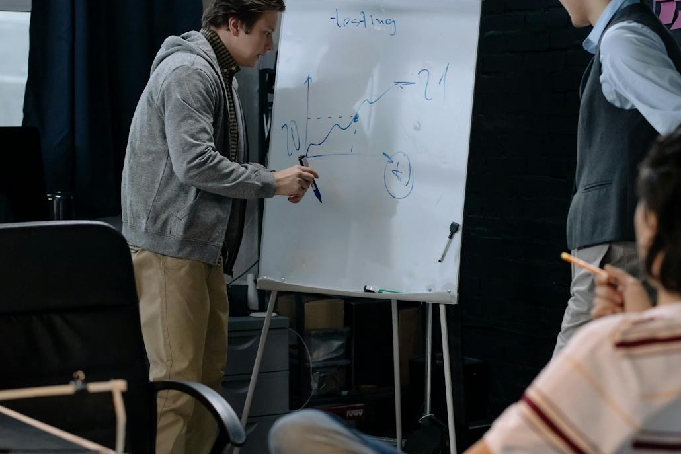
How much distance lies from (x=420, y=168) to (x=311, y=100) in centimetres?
45

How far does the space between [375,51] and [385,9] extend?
14 cm

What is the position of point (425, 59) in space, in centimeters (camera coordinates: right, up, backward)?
(27, 53, -408)

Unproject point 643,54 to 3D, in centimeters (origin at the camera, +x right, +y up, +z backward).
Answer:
(69, 40, -294)

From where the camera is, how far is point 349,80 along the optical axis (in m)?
4.16

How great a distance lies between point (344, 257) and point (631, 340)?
280cm

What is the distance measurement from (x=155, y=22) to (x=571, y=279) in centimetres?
178

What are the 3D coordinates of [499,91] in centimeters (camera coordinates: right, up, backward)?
(60, 51, -487)

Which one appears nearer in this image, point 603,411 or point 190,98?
point 603,411

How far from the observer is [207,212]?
388 centimetres

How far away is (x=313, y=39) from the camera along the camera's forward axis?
4257 millimetres

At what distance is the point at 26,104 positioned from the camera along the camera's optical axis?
4.60 meters

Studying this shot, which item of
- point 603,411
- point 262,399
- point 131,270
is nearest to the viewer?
point 603,411

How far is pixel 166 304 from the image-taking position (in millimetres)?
3830

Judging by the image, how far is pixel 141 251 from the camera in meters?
3.89

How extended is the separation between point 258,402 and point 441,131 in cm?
119

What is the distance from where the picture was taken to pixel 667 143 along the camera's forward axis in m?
1.45

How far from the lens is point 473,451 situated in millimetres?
1384

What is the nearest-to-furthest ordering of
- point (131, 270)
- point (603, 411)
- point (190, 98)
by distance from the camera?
point (603, 411)
point (131, 270)
point (190, 98)

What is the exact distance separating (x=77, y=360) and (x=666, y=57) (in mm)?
1472

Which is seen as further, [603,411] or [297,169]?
[297,169]

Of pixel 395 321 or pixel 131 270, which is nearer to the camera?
pixel 131 270

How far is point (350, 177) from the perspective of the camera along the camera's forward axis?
4142 millimetres
